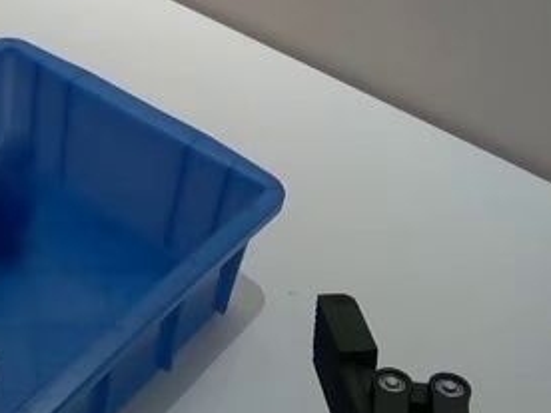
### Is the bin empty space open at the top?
Yes, it's open.

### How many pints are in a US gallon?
There are 8 US pints in a US gallon.

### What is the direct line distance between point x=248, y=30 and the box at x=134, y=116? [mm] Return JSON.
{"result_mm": 273}

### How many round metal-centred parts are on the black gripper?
There are two round metal-centred parts.

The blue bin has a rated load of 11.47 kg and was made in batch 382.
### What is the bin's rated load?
The bin's rated load is 11.47 kg.

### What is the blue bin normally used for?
Storing or carrying items

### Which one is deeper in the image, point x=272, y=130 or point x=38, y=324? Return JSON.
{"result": "point x=272, y=130"}

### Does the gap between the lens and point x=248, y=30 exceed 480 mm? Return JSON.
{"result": true}

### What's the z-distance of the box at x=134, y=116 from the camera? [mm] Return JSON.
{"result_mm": 381}

